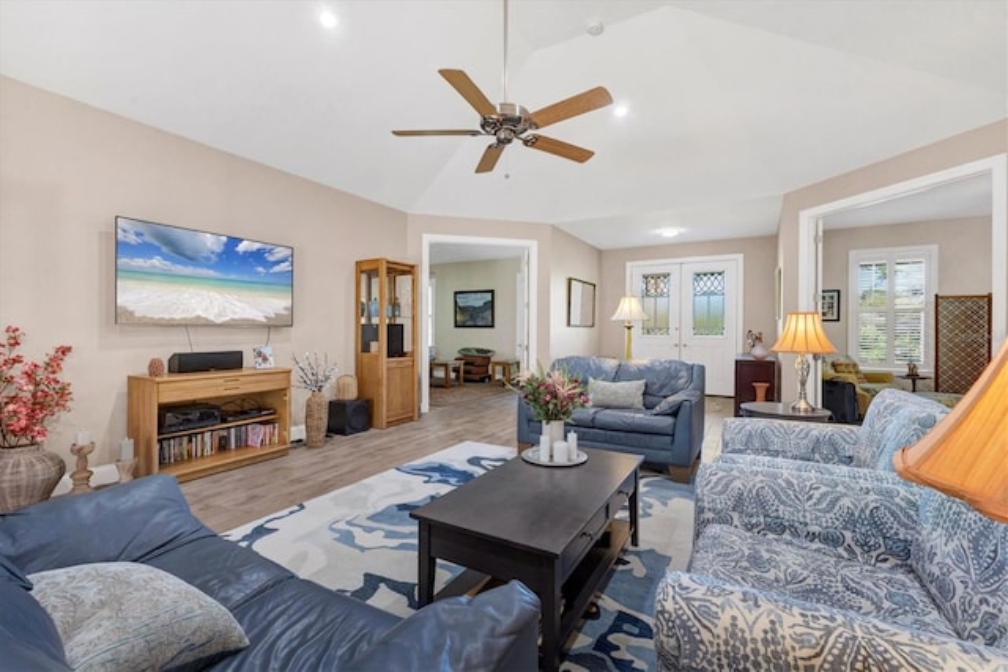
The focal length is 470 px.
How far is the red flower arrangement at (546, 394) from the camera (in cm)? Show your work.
Edge pixels: (512, 387), (584, 387)
Physical size ≈ 38.0 cm
Size in the image = 584 − 512 = 72 px
Distance = focal length × physical size / size in the image = 470 × 38.0 / 72 = 248.1 cm
